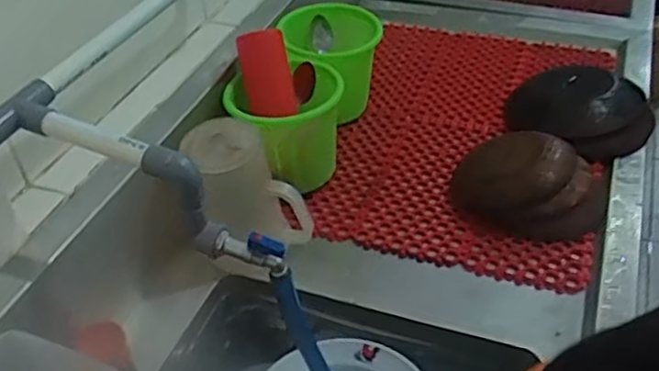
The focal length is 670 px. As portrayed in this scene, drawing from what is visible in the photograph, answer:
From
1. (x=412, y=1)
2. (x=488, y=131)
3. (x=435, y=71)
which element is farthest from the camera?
(x=412, y=1)

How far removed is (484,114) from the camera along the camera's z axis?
1009mm

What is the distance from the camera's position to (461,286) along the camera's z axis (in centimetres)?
79.3

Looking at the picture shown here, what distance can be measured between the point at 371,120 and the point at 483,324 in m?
0.39

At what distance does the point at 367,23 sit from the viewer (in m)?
1.03

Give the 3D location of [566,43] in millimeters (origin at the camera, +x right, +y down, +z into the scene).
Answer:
(407, -243, 1150)

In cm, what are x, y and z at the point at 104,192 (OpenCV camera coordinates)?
(-24.2, 0.7, 72.1)

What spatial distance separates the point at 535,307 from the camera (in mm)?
771

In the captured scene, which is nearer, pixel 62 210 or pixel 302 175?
pixel 62 210

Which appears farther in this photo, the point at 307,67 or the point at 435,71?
the point at 435,71

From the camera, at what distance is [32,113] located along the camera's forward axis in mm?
590

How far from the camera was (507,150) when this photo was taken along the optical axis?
0.86 m

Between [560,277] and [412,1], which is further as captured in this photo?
[412,1]

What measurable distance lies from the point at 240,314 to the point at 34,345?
0.27 m

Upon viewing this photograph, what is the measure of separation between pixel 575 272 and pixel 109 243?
0.54 m

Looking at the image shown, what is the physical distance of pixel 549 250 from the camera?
2.681ft

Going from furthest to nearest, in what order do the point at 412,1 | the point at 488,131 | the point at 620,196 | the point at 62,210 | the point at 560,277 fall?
the point at 412,1 → the point at 488,131 → the point at 620,196 → the point at 560,277 → the point at 62,210

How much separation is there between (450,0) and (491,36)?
105 millimetres

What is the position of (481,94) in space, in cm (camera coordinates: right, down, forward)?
(23.8, -14.3, 104.9)

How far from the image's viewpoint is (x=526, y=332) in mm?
746

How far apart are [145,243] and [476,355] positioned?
38.6cm

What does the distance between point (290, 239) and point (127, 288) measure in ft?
0.66

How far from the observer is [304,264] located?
2.611ft
